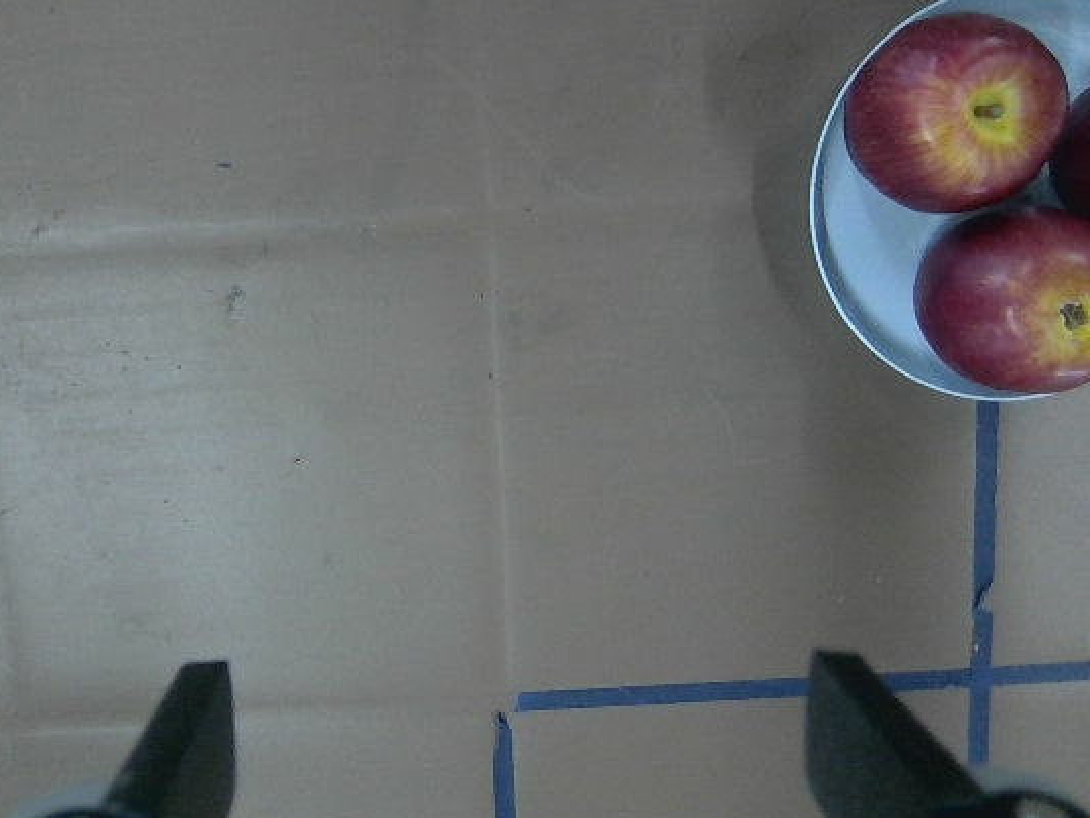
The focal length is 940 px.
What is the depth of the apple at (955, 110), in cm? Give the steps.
Real size ≈ 7.7 cm
Endpoints: (887, 43), (1028, 183)
Size in the image = √((1028 - 887)² + (183 - 43)²) = 199 px
Depth = focal length · real size / size in the image = 940 · 7.7 / 199 = 36.4 cm
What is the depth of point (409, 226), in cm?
43.5
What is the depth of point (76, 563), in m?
0.458
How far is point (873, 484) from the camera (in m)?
0.452
